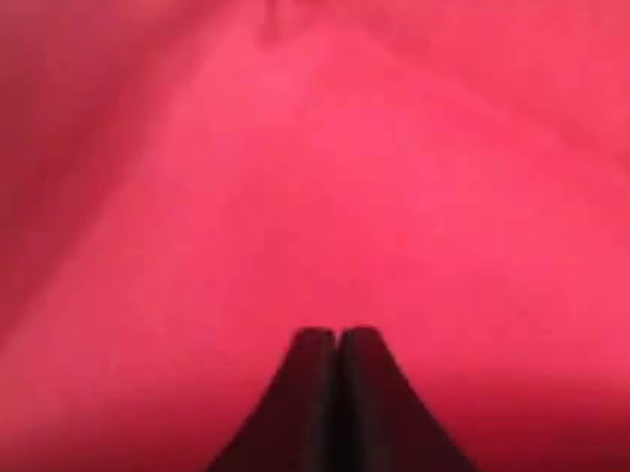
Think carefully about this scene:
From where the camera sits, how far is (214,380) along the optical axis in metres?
0.188

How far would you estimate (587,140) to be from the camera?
188 mm

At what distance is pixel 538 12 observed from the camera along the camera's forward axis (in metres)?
0.187

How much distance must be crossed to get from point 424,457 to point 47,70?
147 millimetres

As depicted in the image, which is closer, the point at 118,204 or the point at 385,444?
the point at 385,444

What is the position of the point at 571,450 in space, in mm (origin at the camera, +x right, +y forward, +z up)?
(64, 190, -53)

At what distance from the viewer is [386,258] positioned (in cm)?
18.7

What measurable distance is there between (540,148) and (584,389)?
0.061m

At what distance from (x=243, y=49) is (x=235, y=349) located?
7.6 centimetres

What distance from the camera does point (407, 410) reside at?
91mm

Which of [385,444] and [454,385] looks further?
[454,385]

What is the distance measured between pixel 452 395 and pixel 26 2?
0.145 meters

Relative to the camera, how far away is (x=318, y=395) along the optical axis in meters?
0.095

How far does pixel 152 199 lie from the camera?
7.39 inches

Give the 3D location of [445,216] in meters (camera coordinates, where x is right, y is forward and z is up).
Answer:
(0.033, 0.187, 0.005)

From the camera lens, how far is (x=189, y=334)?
0.188 metres

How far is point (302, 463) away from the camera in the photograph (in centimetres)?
8.0

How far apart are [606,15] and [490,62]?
3.2cm

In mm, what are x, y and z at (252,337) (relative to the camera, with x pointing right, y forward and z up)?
(-15, 188, -25)

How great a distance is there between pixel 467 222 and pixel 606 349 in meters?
0.047
